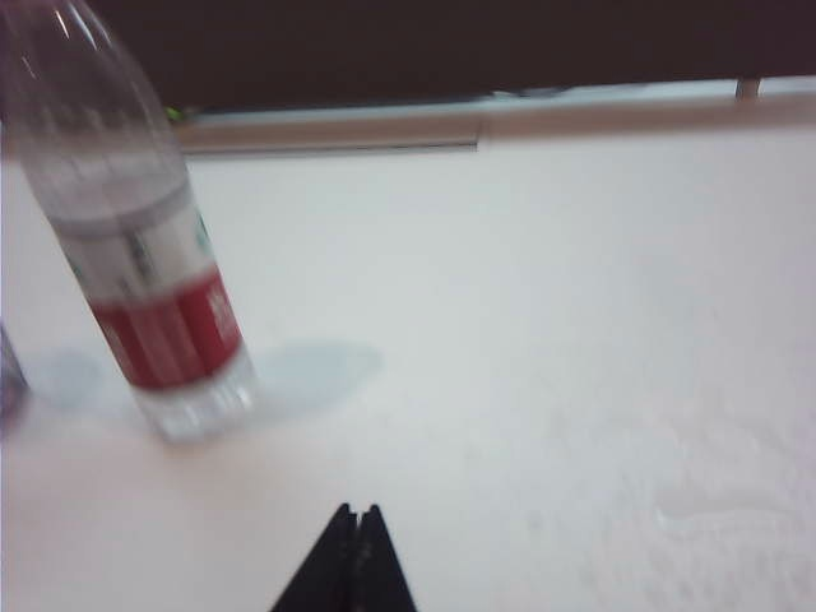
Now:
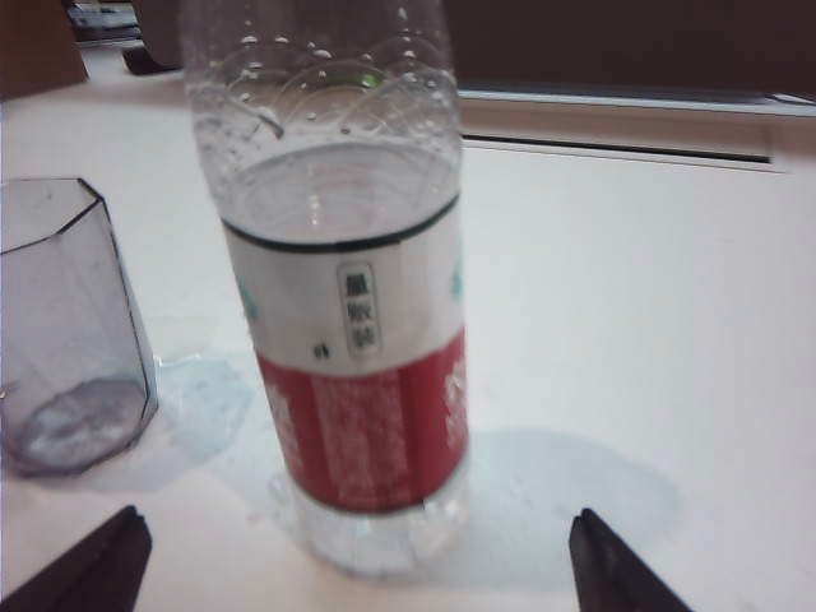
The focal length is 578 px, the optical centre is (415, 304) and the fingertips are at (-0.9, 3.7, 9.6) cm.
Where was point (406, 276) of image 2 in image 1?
[161, 233]
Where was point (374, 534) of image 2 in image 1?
[194, 411]
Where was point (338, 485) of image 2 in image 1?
[155, 371]
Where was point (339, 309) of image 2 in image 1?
[129, 259]
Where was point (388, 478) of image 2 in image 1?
[184, 359]
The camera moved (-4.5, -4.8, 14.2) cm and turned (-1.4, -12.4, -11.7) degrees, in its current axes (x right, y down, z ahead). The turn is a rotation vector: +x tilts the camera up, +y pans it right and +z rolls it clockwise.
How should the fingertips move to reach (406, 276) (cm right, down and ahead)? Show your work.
In image 1: (161, 233)
Lens distortion: small
With the camera's turn undone = (161, 233) rotated by (1.4, 12.4, 11.7) degrees = (317, 189)
Disparity in x = 317 − 406 = -89 px
Pixels from centre = 317 − 415 = -98 px
Depth = (focal length × move right − pixels from centre × move ahead) / disparity = (578 × (-4.5) − (-98) × 14.2) / (-89) = (-2601 − (-1391.6)) / (-89) = -1209.4 / (-89) = 13.6 cm
Right of the camera = (x − centre x) × depth / focal length = (406 − 415) × 13.6 / 578 = -0.2 cm
Down from the camera = (y − centre y) × depth / focal length = (276 − 304) × 13.6 / 578 = -0.7 cm
From the fingertips = (right, down, depth) − fingertips = (-0.2, -0.7, 13.6) − (-0.9, 3.7, 9.6) = (0.7, -4.4, 4.0) cm
Between the fingers? no
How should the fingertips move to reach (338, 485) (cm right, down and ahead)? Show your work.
In image 1: (155, 371)
Lens distortion: small
With the camera's turn undone = (155, 371) rotated by (1.4, 12.4, 11.7) degrees = (288, 315)
Disparity in y = 315 − 485 = -170 px
Pixels from centre = 315 − 304 = 11 px
Depth = (focal length × move down − pixels from centre × move ahead) / disparity = (578 × (-4.8) − 11 × 14.2) / (-170) = (-2774.4 − 156.2) / (-170) = -2930.6 / (-170) = 17.2 cm
Right of the camera = (x − centre x) × depth / focal length = (338 − 415) × 17.2 / 578 = -2.3 cm
Down from the camera = (y − centre y) × depth / focal length = (485 − 304) × 17.2 / 578 = 5.4 cm
From the fingertips = (right, down, depth) − fingertips = (-2.3, 5.4, 17.2) − (-0.9, 3.7, 9.6) = (-1.4, 1.7, 7.6) cm
Between the fingers? no
